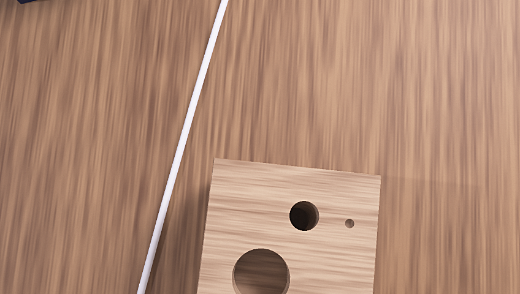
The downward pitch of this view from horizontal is 80°.
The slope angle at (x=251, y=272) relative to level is 0°.
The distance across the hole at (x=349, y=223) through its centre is 6 mm.
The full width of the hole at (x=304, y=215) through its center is 18 mm.
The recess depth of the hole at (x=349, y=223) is 3 mm.
